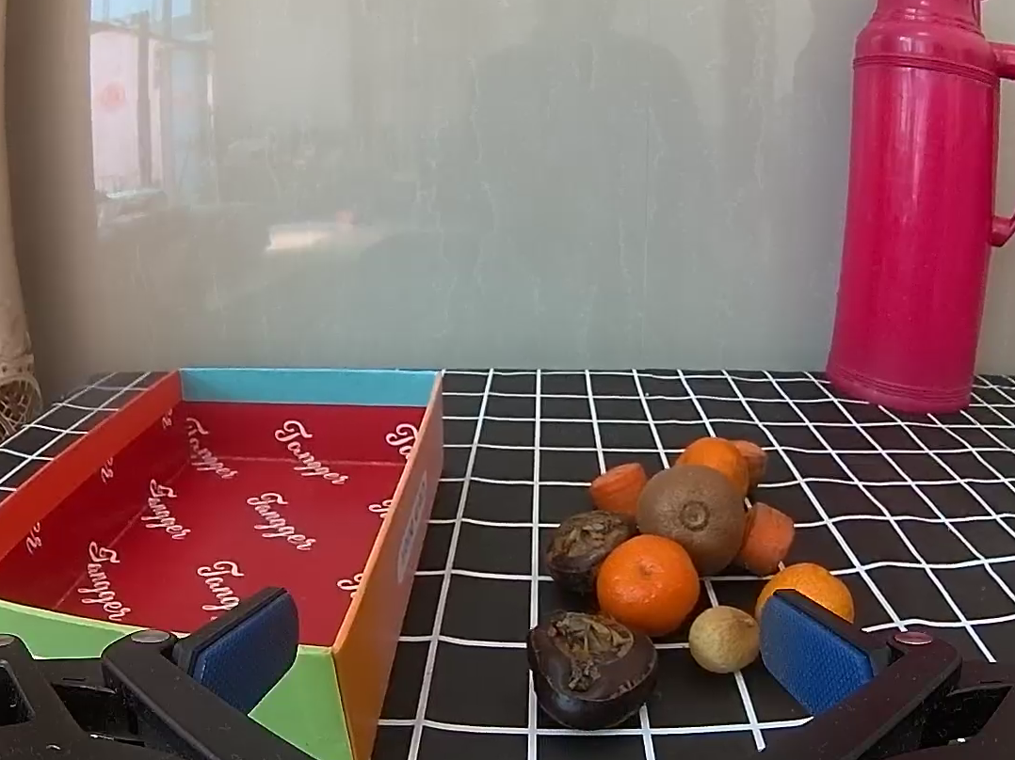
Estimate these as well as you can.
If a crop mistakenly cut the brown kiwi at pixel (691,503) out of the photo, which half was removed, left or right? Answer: Right
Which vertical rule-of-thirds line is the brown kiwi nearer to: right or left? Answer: Right
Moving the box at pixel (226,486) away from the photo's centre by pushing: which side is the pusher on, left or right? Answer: Right
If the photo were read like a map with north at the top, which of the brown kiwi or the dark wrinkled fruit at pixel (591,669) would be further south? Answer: The dark wrinkled fruit
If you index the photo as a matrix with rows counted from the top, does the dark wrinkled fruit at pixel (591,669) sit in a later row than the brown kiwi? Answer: Yes
